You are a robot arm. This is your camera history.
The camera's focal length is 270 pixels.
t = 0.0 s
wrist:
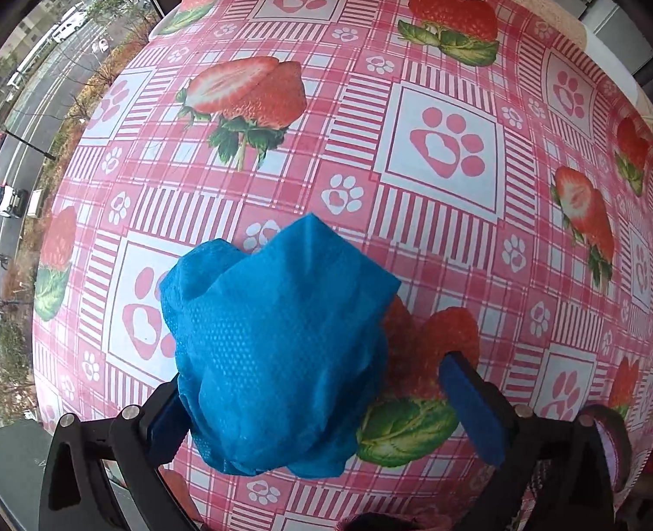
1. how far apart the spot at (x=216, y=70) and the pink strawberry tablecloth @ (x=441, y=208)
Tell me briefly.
About 156 mm.
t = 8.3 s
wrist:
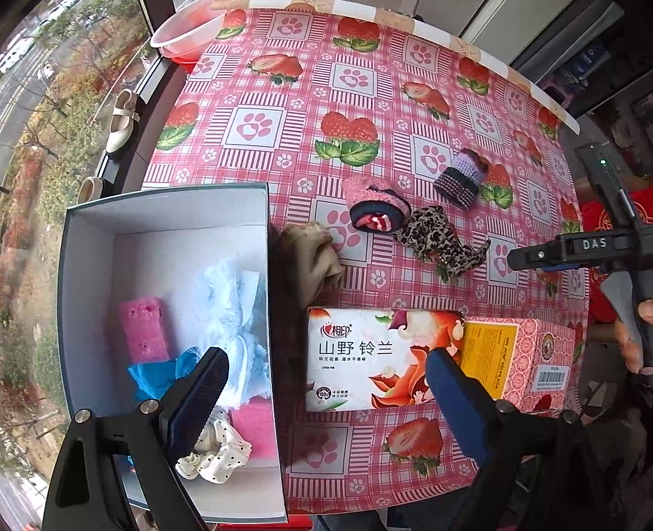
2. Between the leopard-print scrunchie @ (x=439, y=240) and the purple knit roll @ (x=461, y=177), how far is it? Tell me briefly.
About 95 mm, straight-line.
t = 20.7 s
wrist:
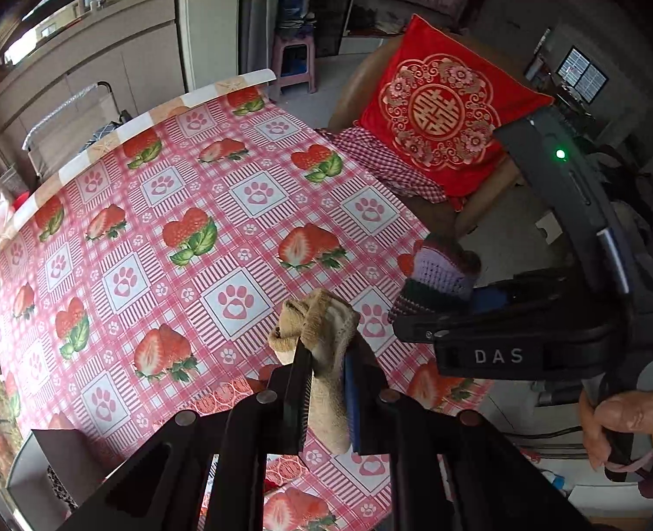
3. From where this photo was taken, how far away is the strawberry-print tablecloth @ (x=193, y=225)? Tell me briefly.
Around 353 mm.
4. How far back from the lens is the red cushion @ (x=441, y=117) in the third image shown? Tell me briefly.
It's about 524 mm away.
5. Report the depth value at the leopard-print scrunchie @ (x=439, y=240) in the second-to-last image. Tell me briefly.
It's about 261 mm away.
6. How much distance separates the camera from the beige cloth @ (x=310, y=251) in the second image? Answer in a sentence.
The camera is 230 mm from the beige cloth @ (x=310, y=251) in the second image.
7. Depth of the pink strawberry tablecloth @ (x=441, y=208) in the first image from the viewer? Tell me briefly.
Roughly 116 mm from the viewpoint.
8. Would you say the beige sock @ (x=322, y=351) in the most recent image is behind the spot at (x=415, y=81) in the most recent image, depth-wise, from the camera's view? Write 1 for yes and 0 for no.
0
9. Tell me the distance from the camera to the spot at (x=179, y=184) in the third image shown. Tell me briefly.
Approximately 379 mm.
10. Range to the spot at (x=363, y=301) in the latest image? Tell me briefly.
It's about 344 mm away.
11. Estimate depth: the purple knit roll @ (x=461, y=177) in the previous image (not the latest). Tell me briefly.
Maybe 282 mm.
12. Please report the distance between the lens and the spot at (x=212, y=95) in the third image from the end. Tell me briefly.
Around 122 mm.
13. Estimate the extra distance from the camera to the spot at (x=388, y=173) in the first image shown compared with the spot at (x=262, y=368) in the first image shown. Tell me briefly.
52 mm more distance.
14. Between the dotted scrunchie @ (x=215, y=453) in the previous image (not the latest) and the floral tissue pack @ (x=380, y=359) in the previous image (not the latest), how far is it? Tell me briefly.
It comes to 187 mm.
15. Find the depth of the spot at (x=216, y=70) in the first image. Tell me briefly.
Close to 125 mm.
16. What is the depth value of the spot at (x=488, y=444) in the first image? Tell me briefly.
61 mm, roughly.
